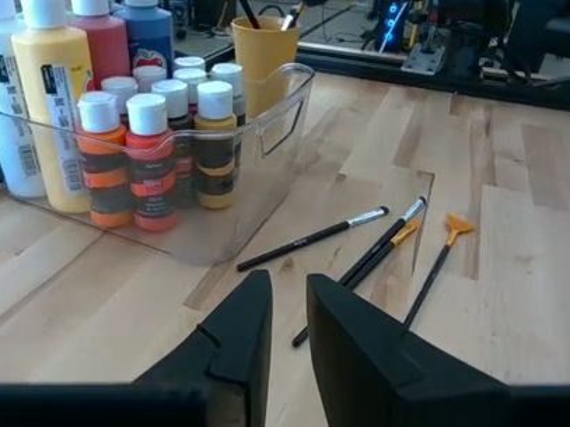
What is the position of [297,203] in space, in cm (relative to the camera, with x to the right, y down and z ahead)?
(1.0, -0.9, 40.7)

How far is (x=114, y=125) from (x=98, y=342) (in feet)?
0.49

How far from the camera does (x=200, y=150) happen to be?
32.2 centimetres

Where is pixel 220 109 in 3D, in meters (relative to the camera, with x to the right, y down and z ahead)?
(-0.050, -0.079, 0.342)

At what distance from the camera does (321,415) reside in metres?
0.22

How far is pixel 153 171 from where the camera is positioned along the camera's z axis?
322 mm

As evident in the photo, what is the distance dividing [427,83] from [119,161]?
1.780 ft

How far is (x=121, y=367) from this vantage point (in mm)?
241

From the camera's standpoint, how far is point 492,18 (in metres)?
0.68

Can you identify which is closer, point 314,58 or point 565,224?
point 565,224

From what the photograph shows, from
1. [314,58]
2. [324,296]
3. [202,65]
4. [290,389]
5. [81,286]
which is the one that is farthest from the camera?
[314,58]

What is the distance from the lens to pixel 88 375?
23.6cm

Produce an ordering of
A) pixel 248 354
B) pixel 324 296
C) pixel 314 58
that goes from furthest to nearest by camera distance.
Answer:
pixel 314 58 > pixel 324 296 > pixel 248 354

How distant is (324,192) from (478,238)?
135 millimetres

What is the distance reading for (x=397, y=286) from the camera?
32.4cm

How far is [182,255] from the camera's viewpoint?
321 millimetres

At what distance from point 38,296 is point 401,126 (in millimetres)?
451

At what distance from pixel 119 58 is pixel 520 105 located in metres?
0.56

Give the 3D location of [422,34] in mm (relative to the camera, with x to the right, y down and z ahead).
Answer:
(220, -290, 749)

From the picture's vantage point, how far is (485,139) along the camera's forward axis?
0.56 m

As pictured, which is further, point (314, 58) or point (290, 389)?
point (314, 58)

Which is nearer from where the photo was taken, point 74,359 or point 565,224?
point 74,359

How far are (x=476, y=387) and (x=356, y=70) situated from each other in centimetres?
74.4
